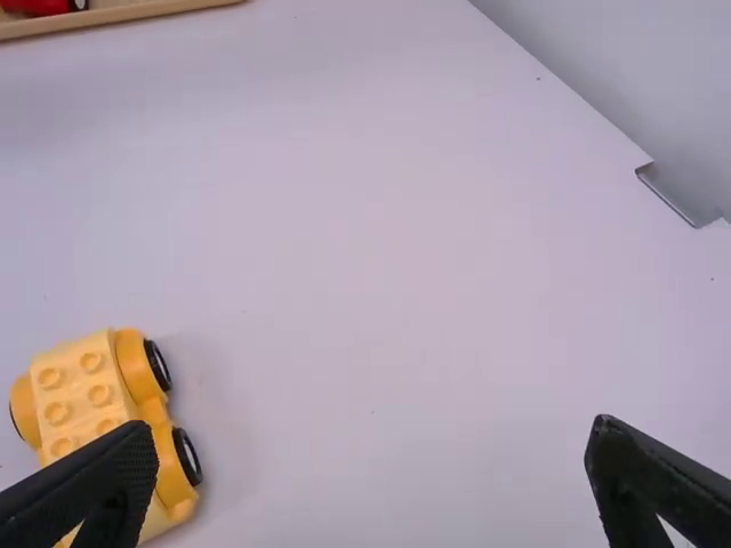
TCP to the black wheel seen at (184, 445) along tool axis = 72 mm.
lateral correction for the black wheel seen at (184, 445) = Left.
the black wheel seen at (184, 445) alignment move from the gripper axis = Left: 80 mm, down: 77 mm.
